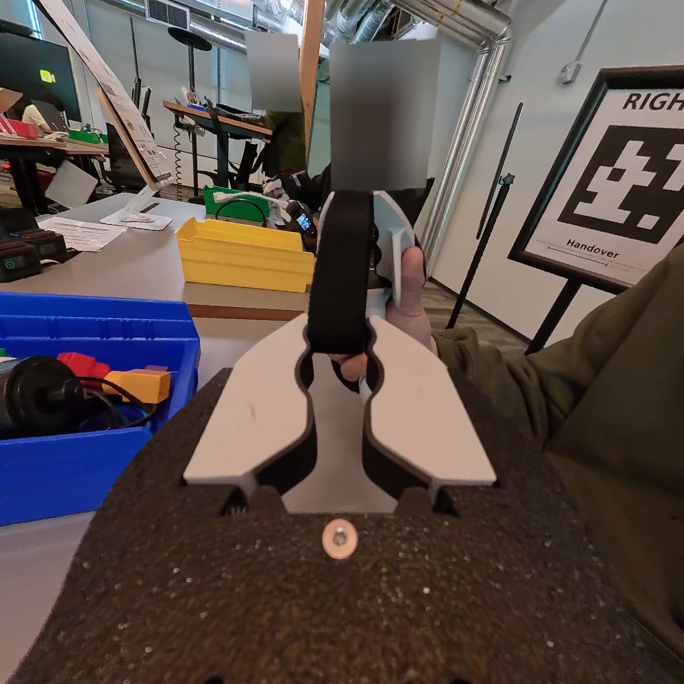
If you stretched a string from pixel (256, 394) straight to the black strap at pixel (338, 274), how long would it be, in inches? ~2.4 in
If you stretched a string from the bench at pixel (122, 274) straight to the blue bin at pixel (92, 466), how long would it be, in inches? ~21.1 in
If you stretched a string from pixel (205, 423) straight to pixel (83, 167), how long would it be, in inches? ~208.3 in
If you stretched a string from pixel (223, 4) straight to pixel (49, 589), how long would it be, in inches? ~256.3 in
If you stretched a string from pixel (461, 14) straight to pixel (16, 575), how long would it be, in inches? ~164.1 in
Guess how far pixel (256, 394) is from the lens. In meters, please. ~0.083 m
